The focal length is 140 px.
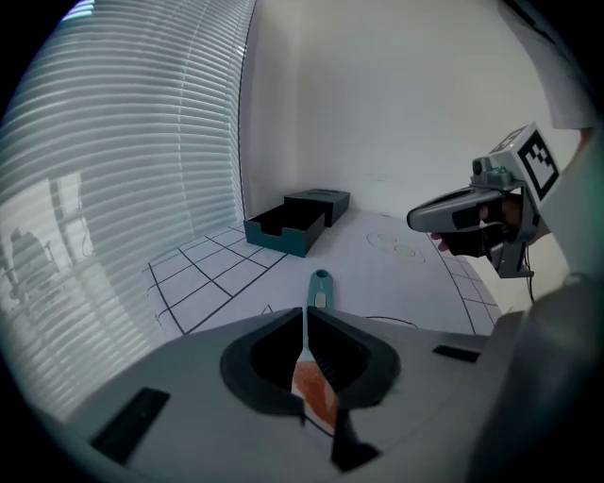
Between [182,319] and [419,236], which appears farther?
[419,236]

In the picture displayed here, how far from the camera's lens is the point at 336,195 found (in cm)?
42.4

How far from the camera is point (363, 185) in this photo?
0.49 m

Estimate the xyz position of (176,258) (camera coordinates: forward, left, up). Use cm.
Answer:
(21.1, 23.4, -3.4)

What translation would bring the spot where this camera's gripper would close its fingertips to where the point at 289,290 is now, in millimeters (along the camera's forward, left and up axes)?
(63, 25, -9)

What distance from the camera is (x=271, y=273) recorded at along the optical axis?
0.20 metres

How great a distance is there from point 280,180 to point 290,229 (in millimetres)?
369

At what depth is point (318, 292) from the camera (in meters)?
0.16

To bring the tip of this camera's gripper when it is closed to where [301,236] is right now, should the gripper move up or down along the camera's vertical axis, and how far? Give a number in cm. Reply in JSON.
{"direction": "up", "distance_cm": 6.0}

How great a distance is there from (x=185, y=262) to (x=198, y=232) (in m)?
0.15

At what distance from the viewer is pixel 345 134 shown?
44.2 centimetres

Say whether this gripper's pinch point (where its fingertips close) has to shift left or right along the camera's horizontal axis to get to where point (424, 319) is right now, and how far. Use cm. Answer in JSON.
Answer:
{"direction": "right", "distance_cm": 13.5}

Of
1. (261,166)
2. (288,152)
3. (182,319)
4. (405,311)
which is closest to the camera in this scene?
(182,319)

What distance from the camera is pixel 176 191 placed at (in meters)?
0.25

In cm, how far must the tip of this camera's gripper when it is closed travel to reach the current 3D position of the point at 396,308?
11.4

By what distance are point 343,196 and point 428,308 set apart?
1.211 feet

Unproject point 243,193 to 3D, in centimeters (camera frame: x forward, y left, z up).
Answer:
(38.5, 17.4, 13.6)

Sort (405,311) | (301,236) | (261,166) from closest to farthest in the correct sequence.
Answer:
1. (405,311)
2. (301,236)
3. (261,166)

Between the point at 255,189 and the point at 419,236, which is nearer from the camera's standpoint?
the point at 419,236

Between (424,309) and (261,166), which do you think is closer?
(424,309)

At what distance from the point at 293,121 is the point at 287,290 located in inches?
24.85

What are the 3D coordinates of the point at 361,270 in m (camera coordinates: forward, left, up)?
(0.210, -0.092, -0.047)

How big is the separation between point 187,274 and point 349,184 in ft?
1.82

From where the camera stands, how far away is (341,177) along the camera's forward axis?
1.692ft

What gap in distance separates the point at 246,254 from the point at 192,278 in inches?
3.78

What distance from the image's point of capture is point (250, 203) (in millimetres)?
415

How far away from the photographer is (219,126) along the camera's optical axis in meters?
0.28
